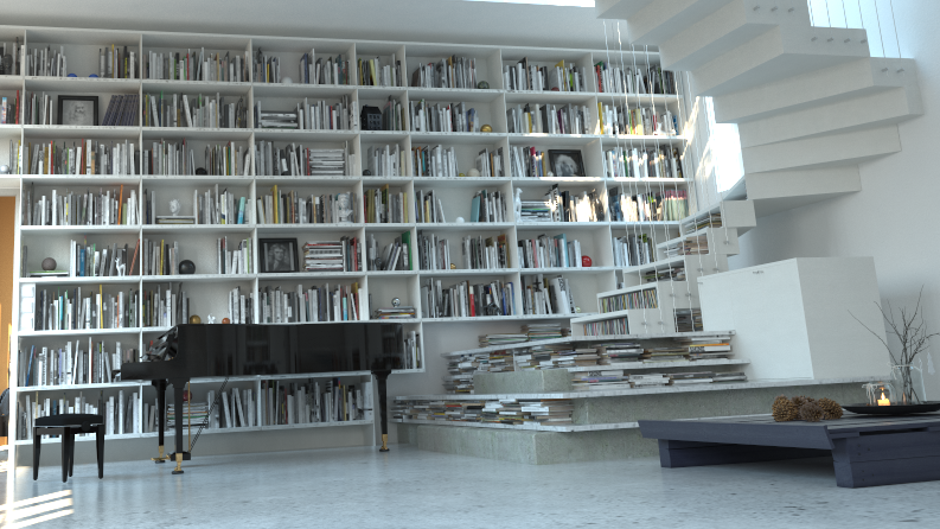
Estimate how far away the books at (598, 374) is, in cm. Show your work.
Endpoints: (573, 374), (624, 374)
Real span ≈ 29.7 cm
Span in pixels = 624 - 573 = 51 px
Focal length ≈ 1050 px
Depth = focal length · real span / span in pixels = 1050 · 29.7 / 51 = 611.5 cm
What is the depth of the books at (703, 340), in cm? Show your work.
Endpoints: (675, 339), (731, 338)
Real span ≈ 34.5 cm
Span in pixels = √((731 - 675)² + (339 - 338)²) = 56 px
Depth = focal length · real span / span in pixels = 1050 · 34.5 / 56 = 646.9 cm
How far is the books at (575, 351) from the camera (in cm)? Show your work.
Endpoints: (557, 351), (596, 351)
Real span ≈ 23.8 cm
Span in pixels = 596 - 557 = 39 px
Depth = focal length · real span / span in pixels = 1050 · 23.8 / 39 = 640.8 cm
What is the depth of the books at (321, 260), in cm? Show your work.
Endpoints: (303, 260), (343, 260)
Real span ≈ 30.6 cm
Span in pixels = 343 - 303 = 40 px
Depth = focal length · real span / span in pixels = 1050 · 30.6 / 40 = 803.2 cm
